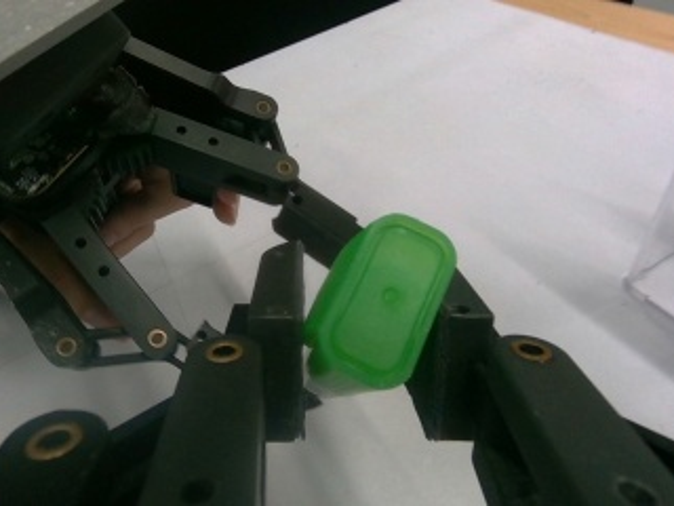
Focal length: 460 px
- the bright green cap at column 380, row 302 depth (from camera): 8 cm
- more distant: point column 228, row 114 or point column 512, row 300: point column 512, row 300
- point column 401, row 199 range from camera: 29 cm
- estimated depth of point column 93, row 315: 13 cm
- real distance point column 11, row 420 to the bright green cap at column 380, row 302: 23 cm
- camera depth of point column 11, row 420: 22 cm
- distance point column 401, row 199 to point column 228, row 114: 15 cm
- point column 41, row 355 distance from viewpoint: 24 cm
